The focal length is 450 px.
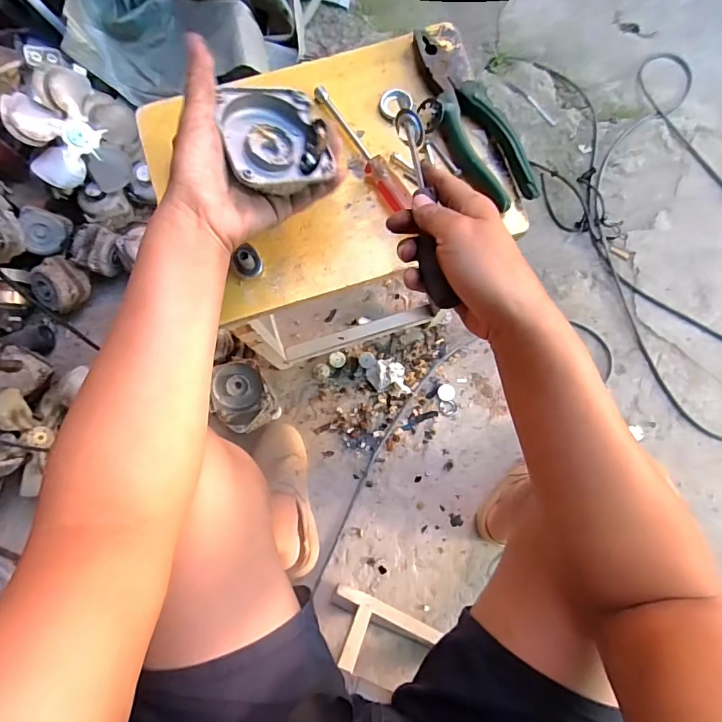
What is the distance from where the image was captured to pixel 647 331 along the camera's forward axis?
2.751 ft

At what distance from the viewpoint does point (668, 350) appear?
82.3 centimetres

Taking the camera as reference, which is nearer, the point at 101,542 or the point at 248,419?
the point at 101,542

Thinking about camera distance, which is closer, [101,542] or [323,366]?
[101,542]

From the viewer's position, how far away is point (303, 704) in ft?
1.153

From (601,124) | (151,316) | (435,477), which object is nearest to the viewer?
(151,316)

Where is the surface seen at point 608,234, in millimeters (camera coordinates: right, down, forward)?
(470, -240, 857)

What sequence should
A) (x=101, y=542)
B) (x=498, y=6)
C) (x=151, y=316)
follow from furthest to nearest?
1. (x=498, y=6)
2. (x=151, y=316)
3. (x=101, y=542)

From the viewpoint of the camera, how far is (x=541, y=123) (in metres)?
0.906

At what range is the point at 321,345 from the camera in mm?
772

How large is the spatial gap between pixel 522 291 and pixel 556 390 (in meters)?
0.065

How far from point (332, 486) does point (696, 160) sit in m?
0.930

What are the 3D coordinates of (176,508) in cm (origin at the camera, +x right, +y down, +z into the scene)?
(-11.6, 9.3, 28.5)

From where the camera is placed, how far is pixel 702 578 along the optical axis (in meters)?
0.271

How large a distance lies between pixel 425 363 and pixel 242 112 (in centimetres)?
57.5

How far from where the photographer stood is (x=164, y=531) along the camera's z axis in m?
0.272

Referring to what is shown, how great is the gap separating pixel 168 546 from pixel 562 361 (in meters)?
0.263

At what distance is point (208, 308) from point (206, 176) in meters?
0.091

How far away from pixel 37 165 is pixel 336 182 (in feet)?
2.249

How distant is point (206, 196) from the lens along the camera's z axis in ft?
1.038

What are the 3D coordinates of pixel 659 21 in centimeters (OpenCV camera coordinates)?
(62.9, -71.5, 95.2)

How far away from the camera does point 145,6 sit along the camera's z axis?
0.819 metres

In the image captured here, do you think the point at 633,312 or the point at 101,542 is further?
the point at 633,312
